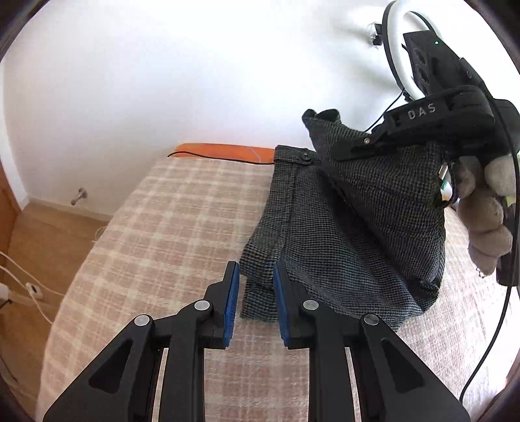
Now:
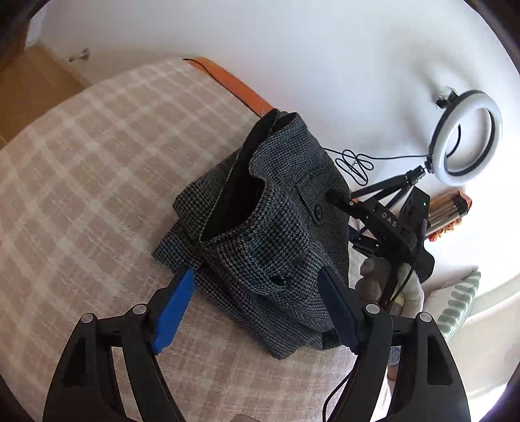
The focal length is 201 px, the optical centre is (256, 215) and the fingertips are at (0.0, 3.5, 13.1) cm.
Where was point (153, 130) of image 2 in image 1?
[185, 226]
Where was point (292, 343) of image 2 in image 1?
[392, 324]
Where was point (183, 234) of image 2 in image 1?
[257, 288]
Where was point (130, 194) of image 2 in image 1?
[198, 283]
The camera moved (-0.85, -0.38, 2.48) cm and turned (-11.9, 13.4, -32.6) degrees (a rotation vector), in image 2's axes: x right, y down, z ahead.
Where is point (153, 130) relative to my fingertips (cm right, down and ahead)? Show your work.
Same point in image 1: (185, 226)
Lens distortion: too large to triangulate
Depth ≈ 17.7 cm
Right of the camera ≈ -10.8 cm
Down from the camera ≈ -8.9 cm
Offset = (right, down, depth) - fingertips = (-10.8, -8.9, 17.7) - (0.0, 3.5, 13.1) = (-10.8, -12.4, 4.6) cm
Between the fingers? no
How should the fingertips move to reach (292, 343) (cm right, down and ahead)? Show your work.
Same point in image 1: (392, 324)
Lens distortion: too large to triangulate
Depth ≈ 15.8 cm
Right of the camera ≈ 3.4 cm
Down from the camera ≈ 12.0 cm
Offset = (right, down, depth) - fingertips = (3.4, 12.0, 15.8) - (0.0, 3.5, 13.1) = (3.4, 8.5, 2.7) cm
Between the fingers? no
